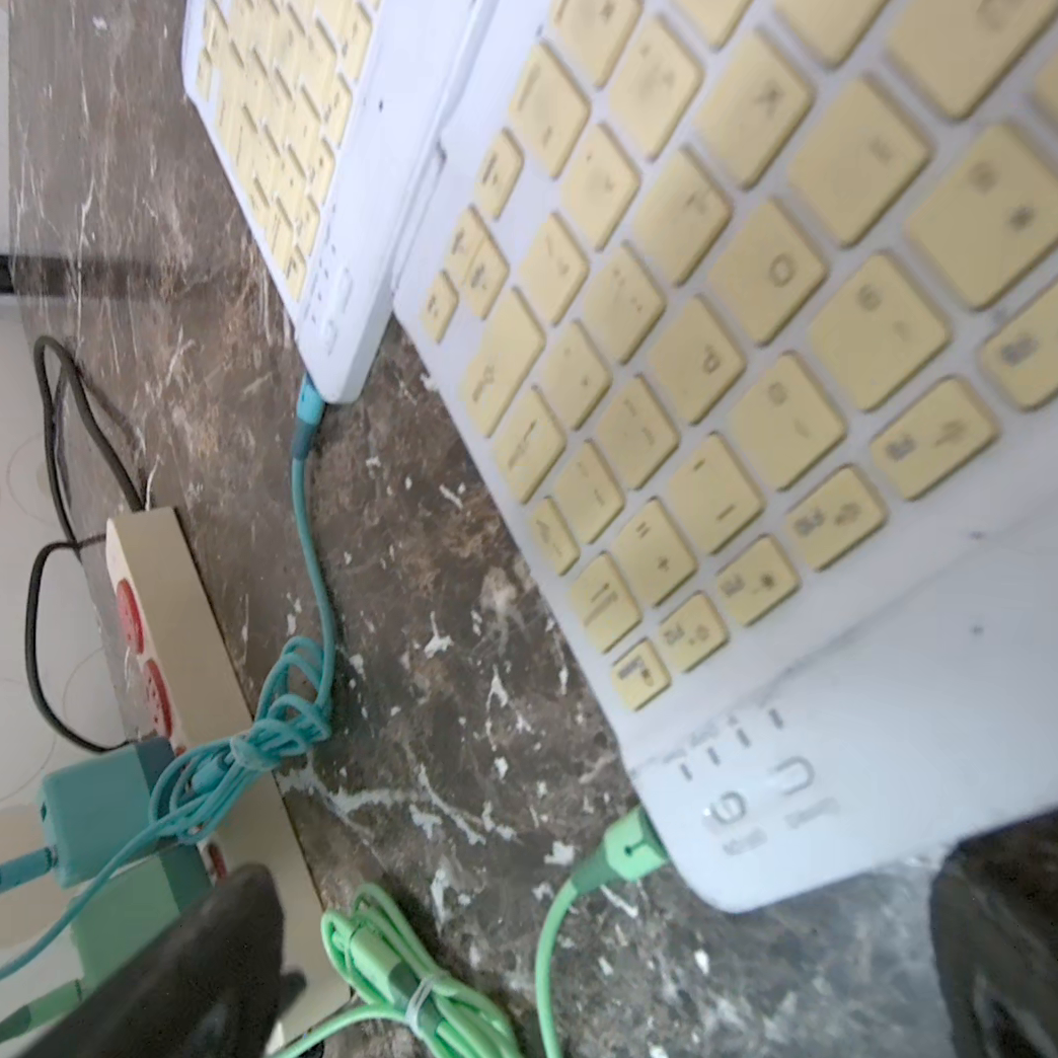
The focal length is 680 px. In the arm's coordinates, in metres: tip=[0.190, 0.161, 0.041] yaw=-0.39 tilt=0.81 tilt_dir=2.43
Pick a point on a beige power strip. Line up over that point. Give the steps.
Beige power strip: at (197, 698)
Spot straight below the gripper: (734, 793)
Offset right in the image ≈ -0.287 m
Offset up in the image ≈ -0.089 m (measured parallel to the ground, though from here the point appears above the landing spot)
Image right, in the arm's axes = (cos(yaw), sin(yaw)) = (cos(-0.39), sin(-0.39)) = (0.925, -0.380)
Image up, in the arm's axes = (-sin(yaw), cos(yaw)) = (0.380, 0.925)
Move = offset right · image right + offset up · image up = -0.287 · (0.925, -0.380) + (-0.089) · (0.380, 0.925) = (-0.299, 0.027) m
Goal = tip + move = (0.190, 0.161) + (-0.299, 0.027) = (-0.109, 0.188) m
Length of the move = √((-0.299)² + 0.027²) = 0.300 m
Already lined up (within 0.02 m)? 0.300 ≥ 0.02, so no
